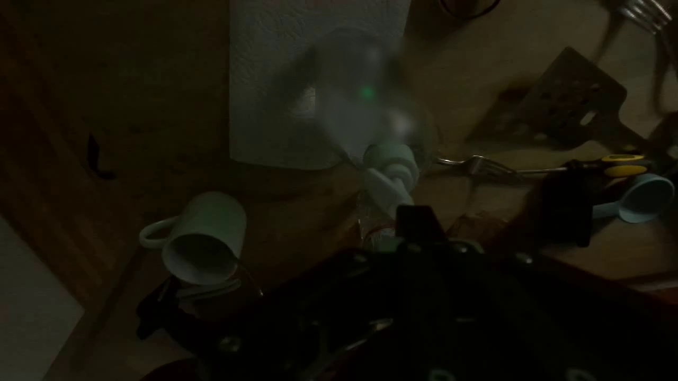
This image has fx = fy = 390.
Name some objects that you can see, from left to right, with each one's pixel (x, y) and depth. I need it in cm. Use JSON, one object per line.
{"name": "white mug", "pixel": [203, 247], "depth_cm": 47.0}
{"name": "white paper towel", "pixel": [271, 67], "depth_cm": 40.8}
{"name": "metal fork", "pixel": [475, 165], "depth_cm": 49.5}
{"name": "yellow black screwdriver", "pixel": [621, 165], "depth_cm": 48.5}

